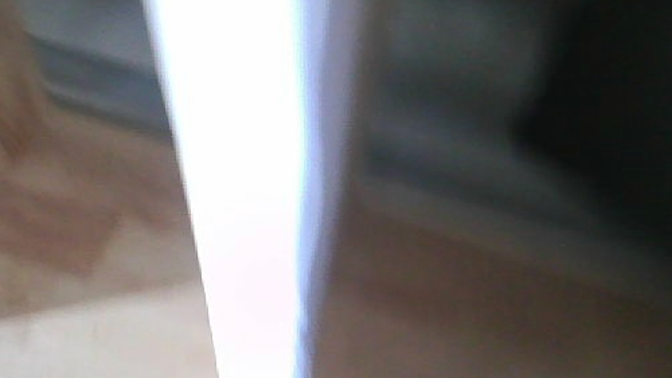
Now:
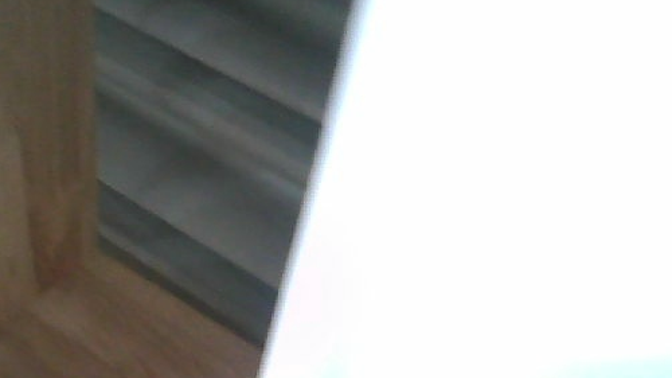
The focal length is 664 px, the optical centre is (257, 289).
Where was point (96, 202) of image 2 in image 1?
[34, 57]
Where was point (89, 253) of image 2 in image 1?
[46, 112]
